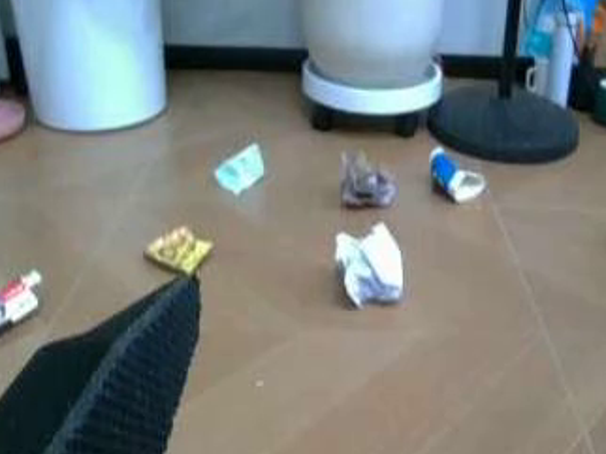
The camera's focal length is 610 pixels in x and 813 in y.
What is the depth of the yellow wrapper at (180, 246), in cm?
115.2
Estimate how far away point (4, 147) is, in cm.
146.9
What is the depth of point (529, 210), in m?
1.349
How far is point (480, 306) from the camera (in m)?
1.062
